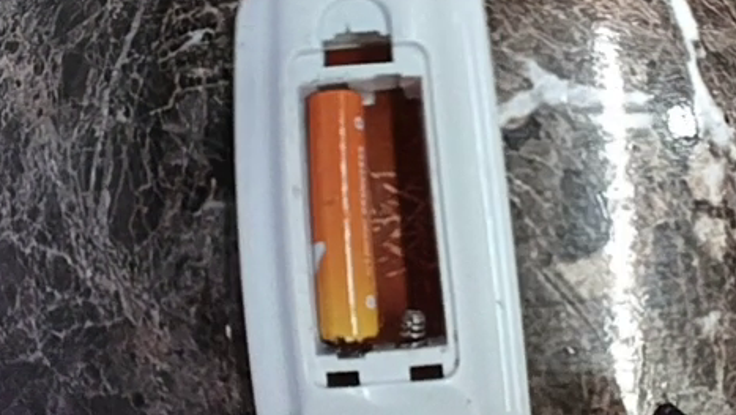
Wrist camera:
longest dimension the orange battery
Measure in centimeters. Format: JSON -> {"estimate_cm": 4.3}
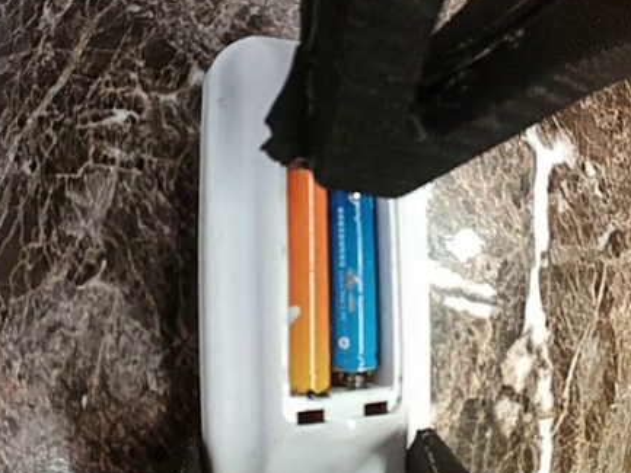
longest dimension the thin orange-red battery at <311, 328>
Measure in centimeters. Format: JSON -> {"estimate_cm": 4.2}
